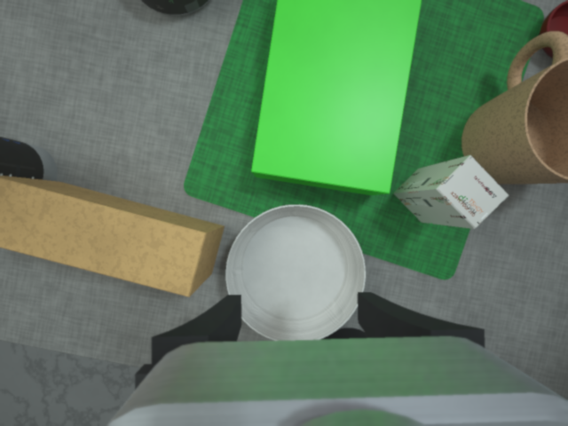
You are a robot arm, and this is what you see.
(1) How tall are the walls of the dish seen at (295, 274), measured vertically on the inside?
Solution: Around 2.7 cm.
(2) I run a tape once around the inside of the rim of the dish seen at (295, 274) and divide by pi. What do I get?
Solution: Around 11.3 cm.
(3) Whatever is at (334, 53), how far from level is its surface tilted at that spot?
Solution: Around 0°.
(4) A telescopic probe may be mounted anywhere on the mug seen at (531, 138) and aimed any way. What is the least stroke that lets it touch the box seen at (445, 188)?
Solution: Around 3.2 cm.
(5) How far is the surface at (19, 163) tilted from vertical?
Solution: Around 0°.
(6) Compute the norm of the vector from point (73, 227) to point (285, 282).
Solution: Around 17.0 cm.
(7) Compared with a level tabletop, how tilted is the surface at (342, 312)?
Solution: Around 71°.
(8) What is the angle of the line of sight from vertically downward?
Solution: Around 2°.
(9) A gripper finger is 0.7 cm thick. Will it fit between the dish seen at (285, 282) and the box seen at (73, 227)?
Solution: Yes.
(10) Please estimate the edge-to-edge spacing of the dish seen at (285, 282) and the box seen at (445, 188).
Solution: Around 5.8 cm.
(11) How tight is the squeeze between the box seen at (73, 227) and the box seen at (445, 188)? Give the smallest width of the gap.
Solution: Around 16.1 cm.
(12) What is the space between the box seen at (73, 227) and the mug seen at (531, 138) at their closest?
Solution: Around 23.1 cm.
